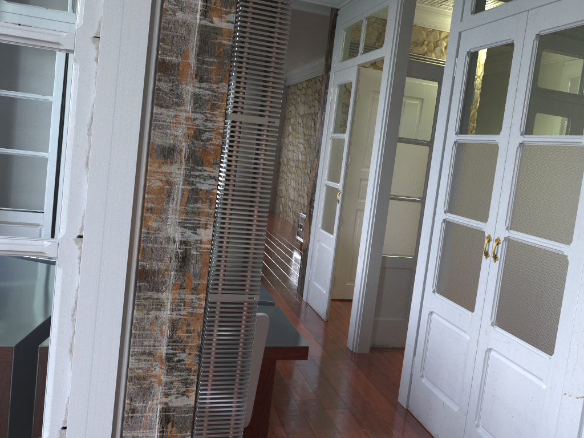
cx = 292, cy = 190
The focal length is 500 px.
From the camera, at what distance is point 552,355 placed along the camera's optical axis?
1.99m

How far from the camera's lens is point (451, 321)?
2633 mm

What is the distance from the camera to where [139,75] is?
41.6 inches

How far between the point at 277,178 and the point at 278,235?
9.91 feet

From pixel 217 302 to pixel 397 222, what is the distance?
2.86m

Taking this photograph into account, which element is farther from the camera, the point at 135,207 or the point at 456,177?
the point at 456,177

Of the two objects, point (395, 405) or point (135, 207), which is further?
point (395, 405)

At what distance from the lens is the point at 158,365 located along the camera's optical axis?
3.69 ft

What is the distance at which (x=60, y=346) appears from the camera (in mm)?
1084

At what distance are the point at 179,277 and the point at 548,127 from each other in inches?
68.5

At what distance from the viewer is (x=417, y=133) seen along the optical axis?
3.78 m

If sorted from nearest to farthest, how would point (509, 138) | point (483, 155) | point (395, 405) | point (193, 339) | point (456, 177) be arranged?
point (193, 339) < point (509, 138) < point (483, 155) < point (456, 177) < point (395, 405)

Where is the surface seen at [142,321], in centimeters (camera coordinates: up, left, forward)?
(-29, 33, 110)

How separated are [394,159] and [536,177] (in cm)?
150

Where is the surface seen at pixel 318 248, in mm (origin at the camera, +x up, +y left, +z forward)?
(-535, -246, 4686)

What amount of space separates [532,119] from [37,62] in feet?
6.51

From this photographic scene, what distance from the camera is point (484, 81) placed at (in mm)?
2575

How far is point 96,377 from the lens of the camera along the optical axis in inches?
43.4

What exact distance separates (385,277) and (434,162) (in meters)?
1.26

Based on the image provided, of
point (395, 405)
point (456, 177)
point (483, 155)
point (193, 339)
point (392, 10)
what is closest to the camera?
point (193, 339)

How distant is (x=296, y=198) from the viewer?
31.8 ft

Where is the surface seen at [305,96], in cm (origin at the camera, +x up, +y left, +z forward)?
(180, -26, 968)

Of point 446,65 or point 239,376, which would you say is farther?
point 446,65
